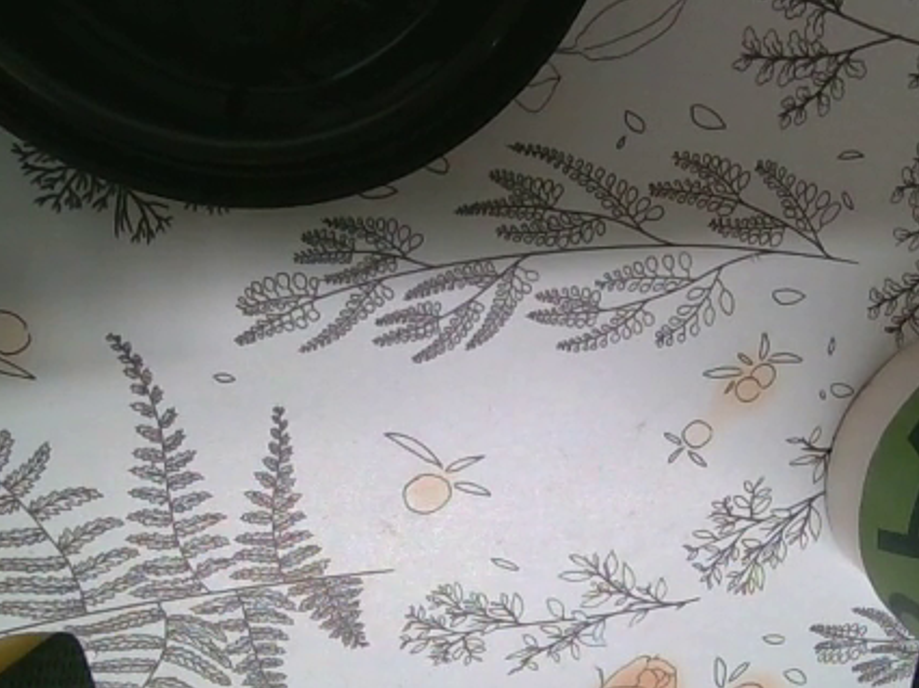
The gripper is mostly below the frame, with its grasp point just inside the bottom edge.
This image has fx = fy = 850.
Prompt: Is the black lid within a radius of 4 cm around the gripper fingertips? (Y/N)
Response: N

